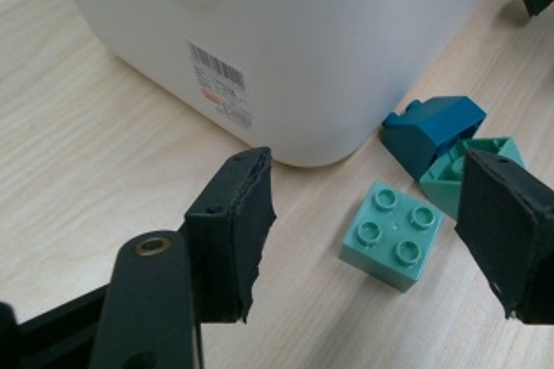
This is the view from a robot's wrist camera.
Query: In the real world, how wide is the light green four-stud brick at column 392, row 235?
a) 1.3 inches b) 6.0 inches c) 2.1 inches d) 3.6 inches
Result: a
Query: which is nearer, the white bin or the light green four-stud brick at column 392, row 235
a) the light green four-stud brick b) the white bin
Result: b
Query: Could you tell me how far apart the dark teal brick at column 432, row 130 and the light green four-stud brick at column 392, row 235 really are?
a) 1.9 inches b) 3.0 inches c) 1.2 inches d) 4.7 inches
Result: a
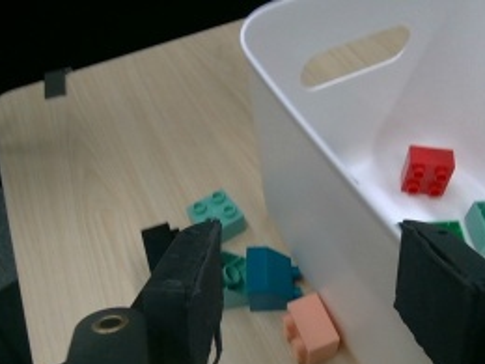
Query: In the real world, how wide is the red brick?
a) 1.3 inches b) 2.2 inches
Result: a
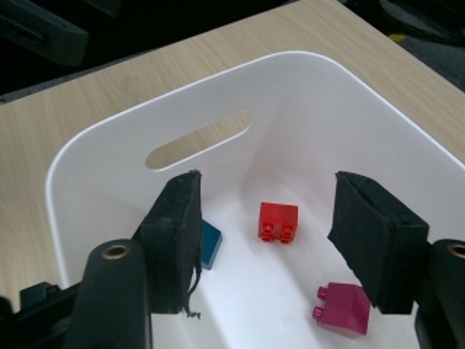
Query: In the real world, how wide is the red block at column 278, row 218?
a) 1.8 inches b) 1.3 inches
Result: b
